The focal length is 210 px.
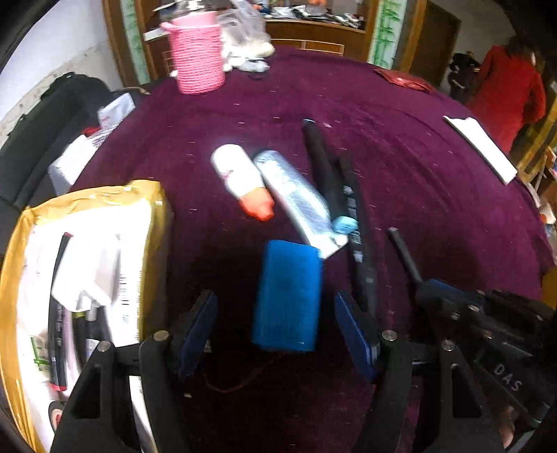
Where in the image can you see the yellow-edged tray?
(83, 199)

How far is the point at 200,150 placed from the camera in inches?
7.77

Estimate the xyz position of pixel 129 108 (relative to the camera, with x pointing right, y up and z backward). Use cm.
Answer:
(-63.4, 54.4, -64.0)

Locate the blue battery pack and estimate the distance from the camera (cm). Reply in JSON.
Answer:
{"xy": [287, 296], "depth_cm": 11.5}

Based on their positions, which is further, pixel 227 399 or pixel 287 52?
pixel 287 52

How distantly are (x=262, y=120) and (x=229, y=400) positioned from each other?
0.264 meters

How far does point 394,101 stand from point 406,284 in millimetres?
349

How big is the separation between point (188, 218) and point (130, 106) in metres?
0.918

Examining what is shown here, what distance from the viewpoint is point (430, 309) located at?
0.358ft

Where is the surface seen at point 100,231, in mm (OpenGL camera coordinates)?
(-143, 3, -130)

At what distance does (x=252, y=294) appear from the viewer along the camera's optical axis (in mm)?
131

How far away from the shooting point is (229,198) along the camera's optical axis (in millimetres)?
167

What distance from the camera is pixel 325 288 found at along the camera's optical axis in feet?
0.439

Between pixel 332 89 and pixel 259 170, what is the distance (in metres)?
0.251

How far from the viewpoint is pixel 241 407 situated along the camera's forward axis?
9.5cm

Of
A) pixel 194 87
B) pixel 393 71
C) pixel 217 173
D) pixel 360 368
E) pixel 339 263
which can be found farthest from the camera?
pixel 393 71

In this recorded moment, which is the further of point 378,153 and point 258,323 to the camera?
point 378,153

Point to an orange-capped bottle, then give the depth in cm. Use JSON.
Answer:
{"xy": [241, 181], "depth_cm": 15.1}

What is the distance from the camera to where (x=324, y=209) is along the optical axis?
0.500ft

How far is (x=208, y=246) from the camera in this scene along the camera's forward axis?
0.146m

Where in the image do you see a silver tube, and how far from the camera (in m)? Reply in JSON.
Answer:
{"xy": [296, 195], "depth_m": 0.153}
